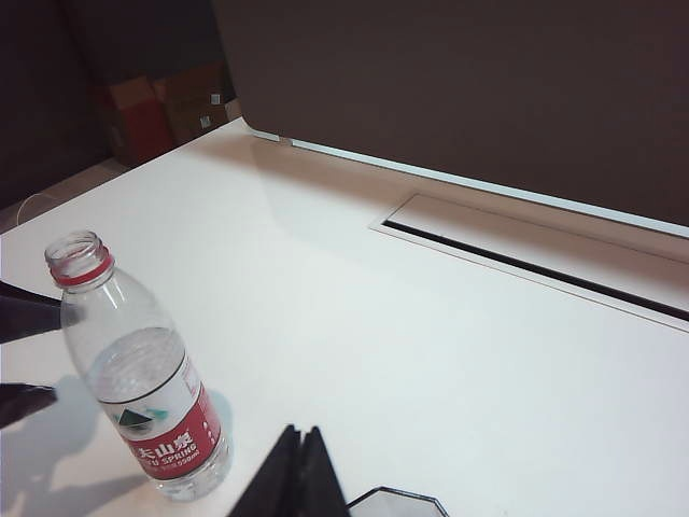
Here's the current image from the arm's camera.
the bottle L/R of the jaws:
left
forward fingertip travel left to the bottle:
6.2 in
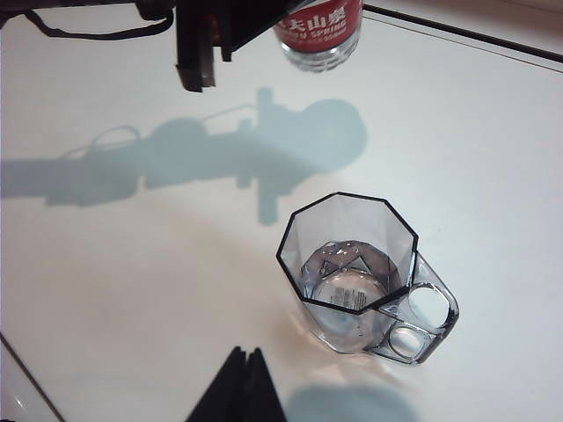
the bottle L/R of the jaws:
right
forward fingertip travel left to the bottle:
8.1 in
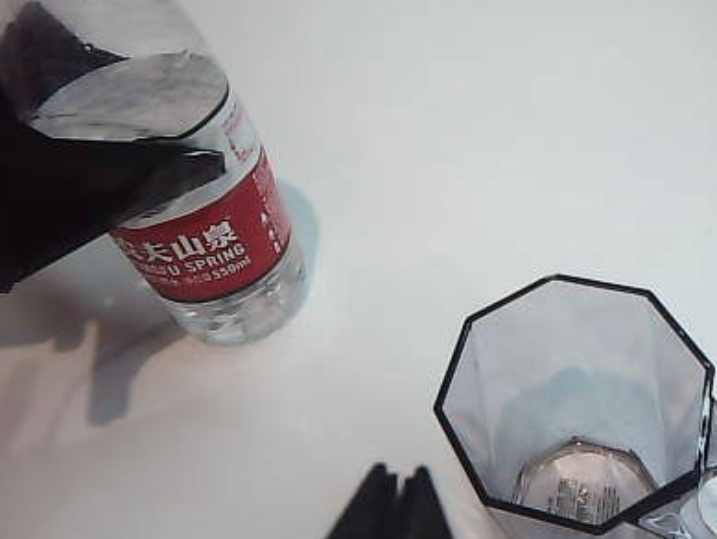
the mug L/R of the jaws:
right
forward fingertip travel left to the mug:
6.6 in
